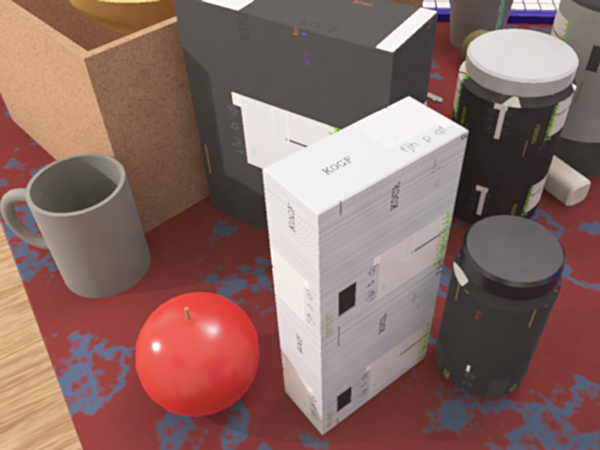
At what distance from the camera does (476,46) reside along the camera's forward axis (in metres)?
0.446

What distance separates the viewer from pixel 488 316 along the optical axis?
338 mm

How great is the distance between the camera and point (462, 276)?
346 mm

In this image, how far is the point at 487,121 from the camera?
1.441ft

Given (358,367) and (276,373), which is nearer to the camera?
(358,367)

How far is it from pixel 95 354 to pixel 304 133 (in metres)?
0.220

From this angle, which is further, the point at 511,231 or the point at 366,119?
the point at 511,231

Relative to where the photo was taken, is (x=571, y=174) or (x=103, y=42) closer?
(x=571, y=174)

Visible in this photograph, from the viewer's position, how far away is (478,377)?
37.9 centimetres

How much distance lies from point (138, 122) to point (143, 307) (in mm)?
144

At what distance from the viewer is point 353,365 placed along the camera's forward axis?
0.354 m

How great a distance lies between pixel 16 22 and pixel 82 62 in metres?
0.112

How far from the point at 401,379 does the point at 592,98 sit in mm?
289

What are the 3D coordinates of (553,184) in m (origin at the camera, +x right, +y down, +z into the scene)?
(0.224, -0.036, 0.528)

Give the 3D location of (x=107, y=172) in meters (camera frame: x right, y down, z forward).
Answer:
(-0.151, -0.041, 0.468)

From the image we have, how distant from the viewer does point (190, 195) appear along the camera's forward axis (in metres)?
0.540

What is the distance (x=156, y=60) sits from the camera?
0.444 m

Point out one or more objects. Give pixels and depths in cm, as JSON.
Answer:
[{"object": "plug", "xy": [565, 183], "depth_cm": 51.8}, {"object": "box", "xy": [360, 253], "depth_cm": 28.8}, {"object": "jar", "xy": [510, 120], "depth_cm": 43.0}]
